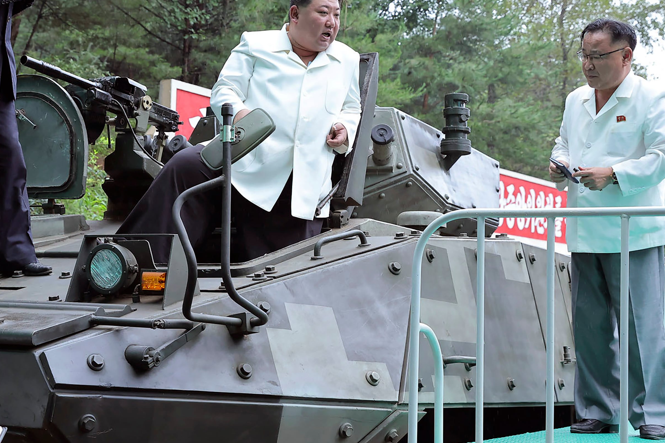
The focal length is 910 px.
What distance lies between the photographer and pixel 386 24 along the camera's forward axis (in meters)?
21.7

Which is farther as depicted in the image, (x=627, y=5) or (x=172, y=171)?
(x=627, y=5)

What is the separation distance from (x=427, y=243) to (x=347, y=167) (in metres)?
0.66

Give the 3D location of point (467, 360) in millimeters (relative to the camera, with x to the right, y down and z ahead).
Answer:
(541, 558, 3630)

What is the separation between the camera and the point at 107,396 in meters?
2.63

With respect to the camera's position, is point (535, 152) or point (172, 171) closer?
point (172, 171)

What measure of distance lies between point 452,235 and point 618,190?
0.90m

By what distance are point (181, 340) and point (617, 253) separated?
1.85 m

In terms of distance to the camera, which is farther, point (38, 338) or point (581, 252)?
point (581, 252)

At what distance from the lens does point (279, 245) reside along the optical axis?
13.2 ft

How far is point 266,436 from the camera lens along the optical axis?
2909 mm

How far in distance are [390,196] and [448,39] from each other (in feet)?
58.4

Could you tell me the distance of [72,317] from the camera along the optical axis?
275 cm

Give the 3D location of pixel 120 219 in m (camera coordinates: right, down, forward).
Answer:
(-1.13, -0.01, 4.89)

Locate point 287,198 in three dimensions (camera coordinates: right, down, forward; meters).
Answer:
(-0.20, -0.10, 4.05)

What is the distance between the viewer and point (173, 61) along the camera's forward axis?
17.5 m

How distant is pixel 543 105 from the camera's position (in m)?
27.0

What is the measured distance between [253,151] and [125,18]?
1369cm

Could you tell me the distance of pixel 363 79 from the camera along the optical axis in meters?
4.64

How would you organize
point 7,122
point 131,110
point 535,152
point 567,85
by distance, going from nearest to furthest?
1. point 7,122
2. point 131,110
3. point 535,152
4. point 567,85

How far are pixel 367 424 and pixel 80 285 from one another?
1.09 metres

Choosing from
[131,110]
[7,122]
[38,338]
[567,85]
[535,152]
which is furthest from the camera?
[567,85]

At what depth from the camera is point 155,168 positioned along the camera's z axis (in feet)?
15.9
